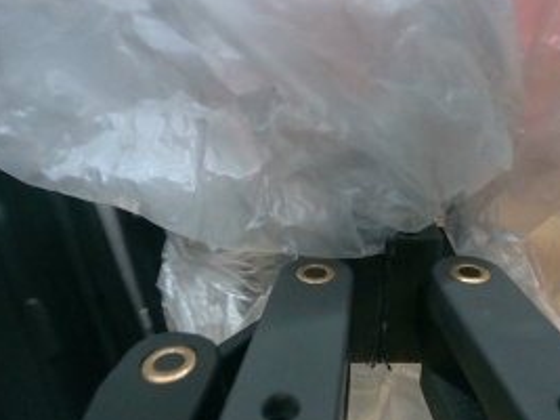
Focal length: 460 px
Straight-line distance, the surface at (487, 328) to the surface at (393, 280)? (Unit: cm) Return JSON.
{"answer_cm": 2.6}
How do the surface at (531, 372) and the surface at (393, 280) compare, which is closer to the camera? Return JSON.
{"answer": "surface at (531, 372)"}
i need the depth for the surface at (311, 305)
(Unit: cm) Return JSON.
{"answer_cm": 6.6}
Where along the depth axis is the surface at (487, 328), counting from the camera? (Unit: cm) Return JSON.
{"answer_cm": 5.7}
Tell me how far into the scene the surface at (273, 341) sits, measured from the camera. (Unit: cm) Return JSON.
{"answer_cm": 6.0}
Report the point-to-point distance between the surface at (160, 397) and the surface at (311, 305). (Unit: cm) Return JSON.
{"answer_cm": 2.3}
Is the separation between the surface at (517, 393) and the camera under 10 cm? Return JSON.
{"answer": true}
